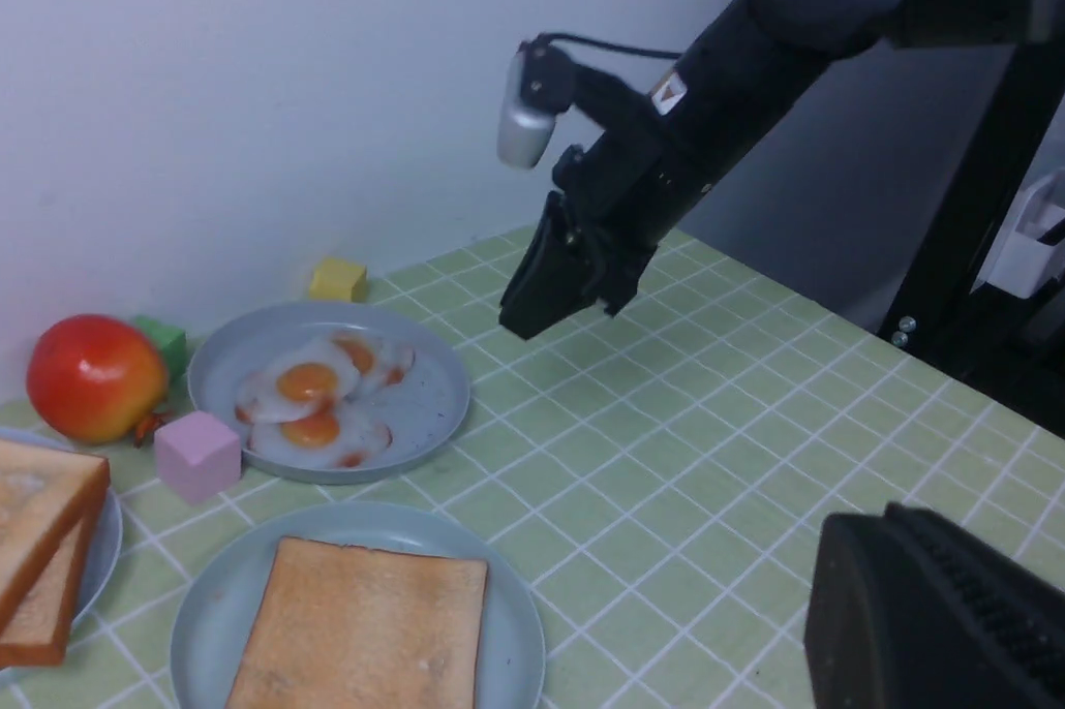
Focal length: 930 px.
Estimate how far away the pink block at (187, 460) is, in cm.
55.0
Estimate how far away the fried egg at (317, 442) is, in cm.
64.7
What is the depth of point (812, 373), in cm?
82.5
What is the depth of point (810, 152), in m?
1.293
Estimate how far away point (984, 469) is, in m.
0.742
